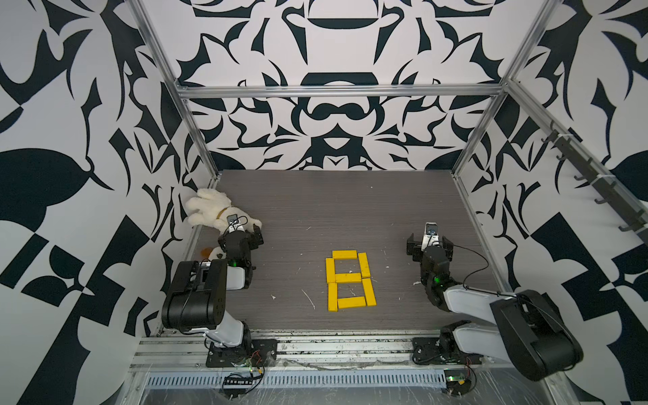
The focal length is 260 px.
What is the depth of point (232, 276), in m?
0.62
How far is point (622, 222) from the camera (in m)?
0.55
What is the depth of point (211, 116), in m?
1.04
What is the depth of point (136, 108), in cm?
76.7
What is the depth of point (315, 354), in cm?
76.6
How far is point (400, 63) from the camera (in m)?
0.89
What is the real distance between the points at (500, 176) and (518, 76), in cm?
35.2
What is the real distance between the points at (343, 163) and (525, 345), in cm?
94.7
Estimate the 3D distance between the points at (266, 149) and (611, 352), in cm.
125.4
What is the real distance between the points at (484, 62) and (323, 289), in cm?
95.6
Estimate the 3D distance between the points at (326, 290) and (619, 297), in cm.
73.2
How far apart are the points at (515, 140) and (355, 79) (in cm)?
60.9
